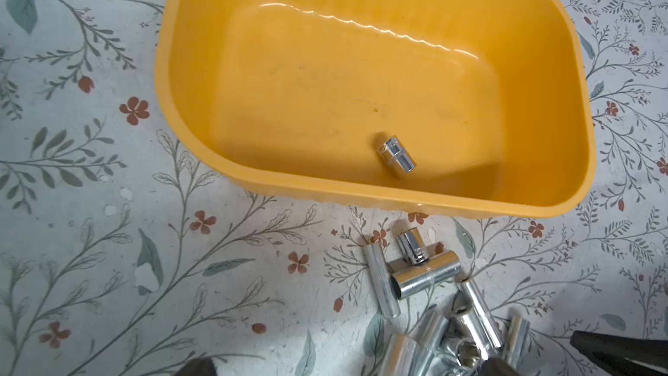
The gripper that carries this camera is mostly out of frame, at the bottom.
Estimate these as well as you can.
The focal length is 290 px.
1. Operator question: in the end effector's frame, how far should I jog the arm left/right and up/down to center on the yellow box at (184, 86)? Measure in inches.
Move the gripper 3.4 in to the left and 2.9 in up.
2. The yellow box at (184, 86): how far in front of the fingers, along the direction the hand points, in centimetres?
It's 9.6 cm.
